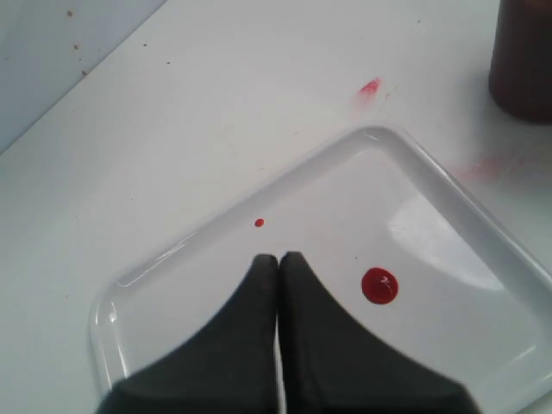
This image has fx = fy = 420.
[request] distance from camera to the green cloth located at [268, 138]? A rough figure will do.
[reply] not in view
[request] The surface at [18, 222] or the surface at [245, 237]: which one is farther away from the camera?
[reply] the surface at [18, 222]
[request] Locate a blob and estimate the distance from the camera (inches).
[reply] [379, 286], 10 in
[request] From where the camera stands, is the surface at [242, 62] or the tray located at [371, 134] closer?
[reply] the tray located at [371, 134]
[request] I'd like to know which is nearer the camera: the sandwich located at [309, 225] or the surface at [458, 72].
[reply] not in the image
